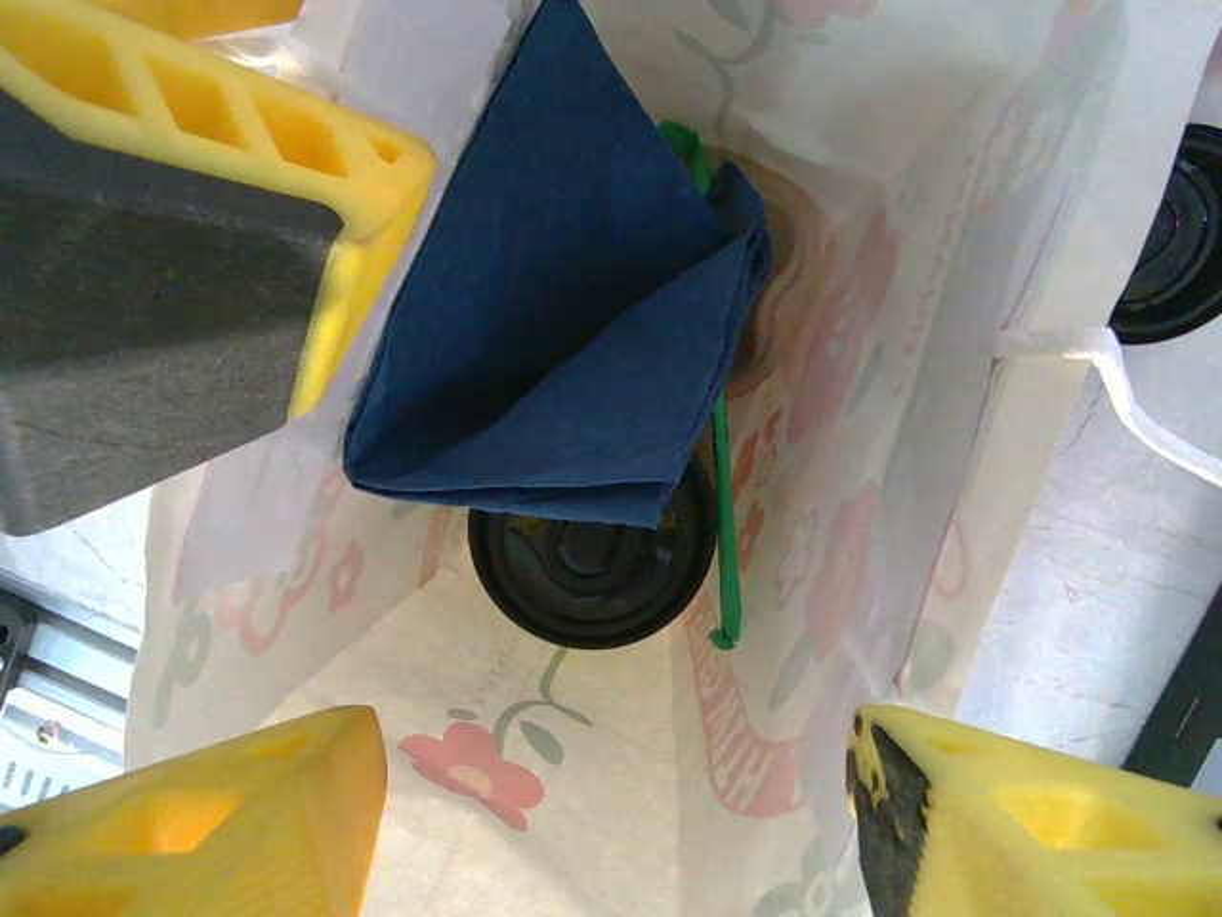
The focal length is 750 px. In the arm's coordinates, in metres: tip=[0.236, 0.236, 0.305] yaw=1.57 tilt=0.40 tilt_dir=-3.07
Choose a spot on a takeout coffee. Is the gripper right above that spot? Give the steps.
Takeout coffee: at (592, 574)
Spot straight below the gripper: (626, 533)
Error right in the picture ≈ -0.011 m
Error up in the picture ≈ -0.015 m
Picture right, in the arm's axes = (cos(yaw), sin(yaw)) = (cos(1.57), sin(1.57)) = (0.001, 1.000)
Picture up, in the arm's axes = (-sin(yaw), cos(yaw)) = (-1.000, 0.001)
Move = error right * picture right + error up * picture up = -0.011 * (0.001, 1.000) + (-0.015) * (-1.000, 0.001) = (0.015, -0.011) m
New position = tip + move = (0.236, 0.236) + (0.015, -0.011) = (0.251, 0.225) m
Length of the move = sqrt(0.015^2 + (-0.011)^2) = 0.019 m
Lined up (within 0.02 m)? 0.019 < 0.02, so yes
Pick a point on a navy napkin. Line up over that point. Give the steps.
Navy napkin: at (554, 306)
Spot straight below the gripper: (626, 533)
Error right in the picture ≈ -0.019 m
Error up in the picture ≈ 0.072 m
Picture right, in the arm's axes = (cos(yaw), sin(yaw)) = (cos(1.57), sin(1.57)) = (0.001, 1.000)
Picture up, in the arm's axes = (-sin(yaw), cos(yaw)) = (-1.000, 0.001)
Move = error right * picture right + error up * picture up = -0.019 * (0.001, 1.000) + 0.072 * (-1.000, 0.001) = (-0.072, -0.019) m
New position = tip + move = (0.236, 0.236) + (-0.072, -0.019) = (0.164, 0.217) m
Length of the move = sqrt((-0.072)^2 + (-0.019)^2) = 0.074 m
Lined up already (within 0.02 m)? 0.074 >= 0.02, so no
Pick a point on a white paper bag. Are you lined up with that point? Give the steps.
White paper bag: at (898, 383)
Spot straight below the gripper: (626, 533)
Error right in the picture ≈ 0.071 m
Error up in the picture ≈ 0.047 m
Picture right, in the arm's axes = (cos(yaw), sin(yaw)) = (cos(1.57), sin(1.57)) = (0.001, 1.000)
Picture up, in the arm's axes = (-sin(yaw), cos(yaw)) = (-1.000, 0.001)
Move = error right * picture right + error up * picture up = 0.071 * (0.001, 1.000) + 0.047 * (-1.000, 0.001) = (-0.047, 0.071) m
New position = tip + move = (0.236, 0.236) + (-0.047, 0.071) = (0.189, 0.307) m
Length of the move = sqrt((-0.047)^2 + 0.071^2) = 0.085 m
Lined up (within 0.02 m)? 0.085 >= 0.02, so no
